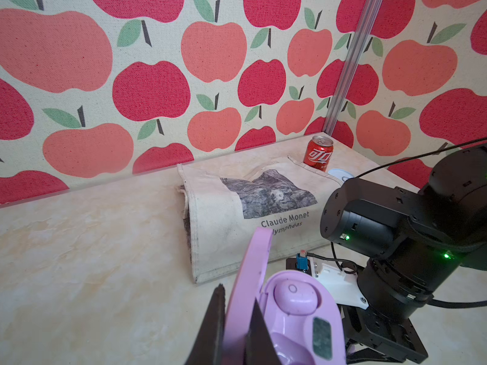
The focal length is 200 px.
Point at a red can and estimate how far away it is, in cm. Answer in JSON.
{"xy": [319, 150], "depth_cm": 52.9}
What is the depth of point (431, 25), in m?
0.571
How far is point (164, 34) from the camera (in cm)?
47.0
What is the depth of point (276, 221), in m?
0.382
